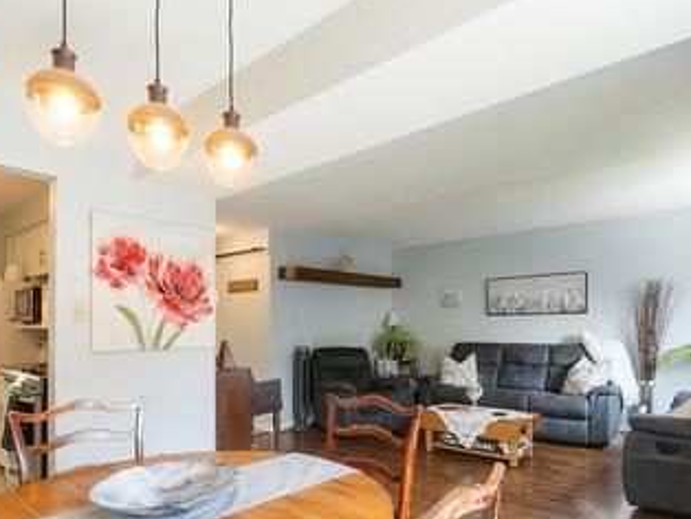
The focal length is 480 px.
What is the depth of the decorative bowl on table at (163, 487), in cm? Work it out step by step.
Opposite edges: (88, 498), (237, 478)
Actual size ≈ 39.2 cm
Size in the image = √((237 − 88)² + (498 − 478)²) = 150 px
Depth = focal length × actual size ÷ size in the image = 480 × 39.2 ÷ 150 = 125.4 cm
